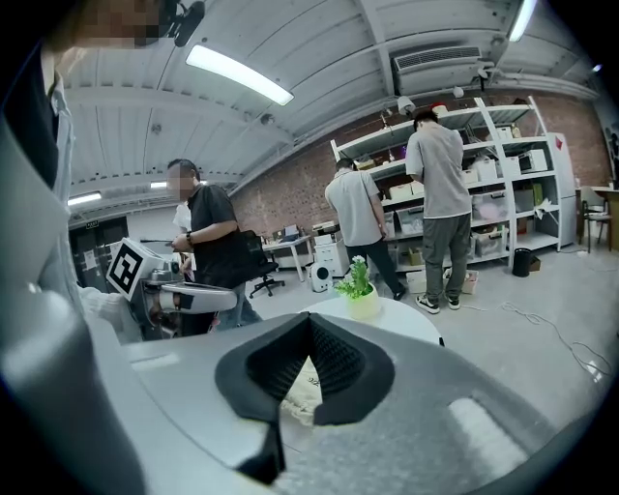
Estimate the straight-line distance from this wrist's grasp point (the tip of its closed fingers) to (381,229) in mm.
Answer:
1258

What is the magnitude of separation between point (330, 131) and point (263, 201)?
7.110 ft

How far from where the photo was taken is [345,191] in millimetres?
1169

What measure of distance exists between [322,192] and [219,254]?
2.260 metres

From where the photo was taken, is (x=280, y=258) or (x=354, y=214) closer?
(x=354, y=214)

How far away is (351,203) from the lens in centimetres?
118.1

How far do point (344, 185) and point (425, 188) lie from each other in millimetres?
629

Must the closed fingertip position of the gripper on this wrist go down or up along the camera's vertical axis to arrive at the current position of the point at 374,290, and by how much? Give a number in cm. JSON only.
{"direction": "down", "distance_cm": 9.9}

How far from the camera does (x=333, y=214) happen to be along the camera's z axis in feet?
8.589

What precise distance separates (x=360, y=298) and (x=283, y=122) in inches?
113.29

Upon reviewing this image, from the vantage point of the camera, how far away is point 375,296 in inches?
15.48

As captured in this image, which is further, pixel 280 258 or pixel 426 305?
pixel 280 258

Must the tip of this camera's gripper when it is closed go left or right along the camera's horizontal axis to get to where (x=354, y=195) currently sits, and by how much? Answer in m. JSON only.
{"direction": "right", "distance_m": 0.377}

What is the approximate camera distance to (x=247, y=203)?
3794 mm

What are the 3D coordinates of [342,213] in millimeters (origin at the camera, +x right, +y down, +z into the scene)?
(295, -224, 1255)

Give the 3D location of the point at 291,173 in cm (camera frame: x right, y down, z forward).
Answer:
(-35.8, -134.1, 286.8)

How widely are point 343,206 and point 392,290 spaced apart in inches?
38.85

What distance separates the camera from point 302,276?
2.587 meters

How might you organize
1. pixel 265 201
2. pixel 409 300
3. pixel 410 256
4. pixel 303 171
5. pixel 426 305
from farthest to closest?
pixel 265 201
pixel 303 171
pixel 410 256
pixel 409 300
pixel 426 305

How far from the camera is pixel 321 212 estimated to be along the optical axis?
2727mm

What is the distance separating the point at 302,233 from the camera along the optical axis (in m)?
2.824

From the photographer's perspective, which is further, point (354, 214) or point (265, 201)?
point (265, 201)

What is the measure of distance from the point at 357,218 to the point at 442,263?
80.8 centimetres

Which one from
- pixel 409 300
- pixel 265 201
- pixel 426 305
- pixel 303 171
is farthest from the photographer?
pixel 265 201

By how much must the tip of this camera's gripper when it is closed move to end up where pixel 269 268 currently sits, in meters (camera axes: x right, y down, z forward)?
(-0.636, 0.426, 2.207)

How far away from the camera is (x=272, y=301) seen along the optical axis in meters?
2.031

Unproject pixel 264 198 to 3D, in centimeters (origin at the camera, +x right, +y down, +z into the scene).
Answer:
(-108.1, -97.4, 342.7)
